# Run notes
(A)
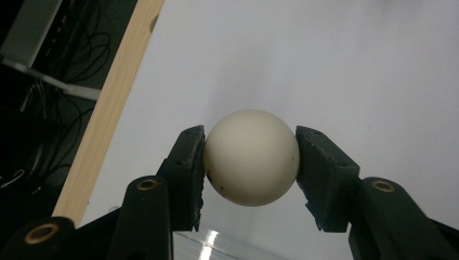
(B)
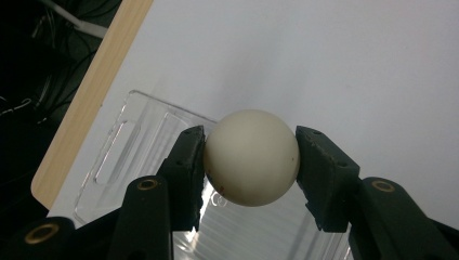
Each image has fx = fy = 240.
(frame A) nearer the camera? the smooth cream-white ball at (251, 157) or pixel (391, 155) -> smooth cream-white ball at (251, 157)
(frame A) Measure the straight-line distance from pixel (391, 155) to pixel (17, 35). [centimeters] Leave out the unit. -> 182
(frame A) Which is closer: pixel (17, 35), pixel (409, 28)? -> pixel (409, 28)
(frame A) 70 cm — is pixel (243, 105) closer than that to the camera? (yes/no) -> Yes
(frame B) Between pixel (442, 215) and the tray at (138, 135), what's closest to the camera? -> pixel (442, 215)
